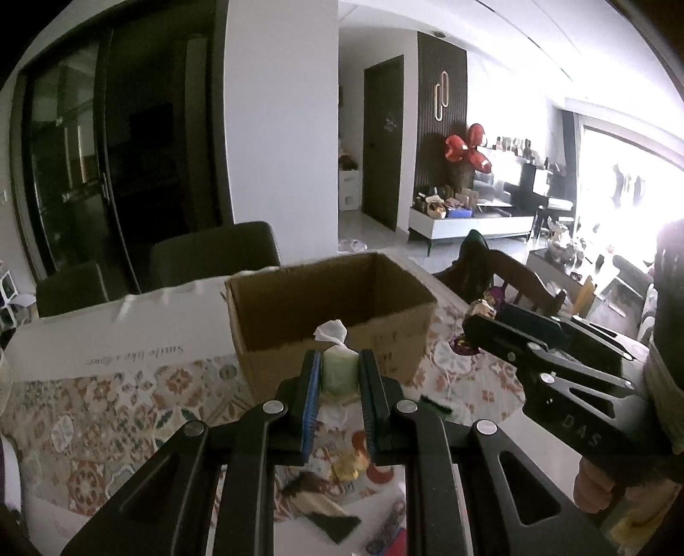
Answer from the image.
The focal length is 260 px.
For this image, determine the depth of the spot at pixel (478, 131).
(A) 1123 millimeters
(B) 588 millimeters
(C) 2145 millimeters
C
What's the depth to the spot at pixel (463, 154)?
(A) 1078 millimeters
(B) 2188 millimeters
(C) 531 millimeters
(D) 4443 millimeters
B
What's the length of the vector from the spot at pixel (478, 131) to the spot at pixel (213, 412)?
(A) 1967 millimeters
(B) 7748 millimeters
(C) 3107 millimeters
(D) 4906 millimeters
C
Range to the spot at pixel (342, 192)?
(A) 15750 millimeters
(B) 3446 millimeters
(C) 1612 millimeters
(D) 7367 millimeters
B
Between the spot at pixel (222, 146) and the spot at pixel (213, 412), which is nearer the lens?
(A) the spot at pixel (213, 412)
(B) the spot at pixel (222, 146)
A
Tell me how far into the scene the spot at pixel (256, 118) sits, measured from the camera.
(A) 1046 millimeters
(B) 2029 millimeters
A
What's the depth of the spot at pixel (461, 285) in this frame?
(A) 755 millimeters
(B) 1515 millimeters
A
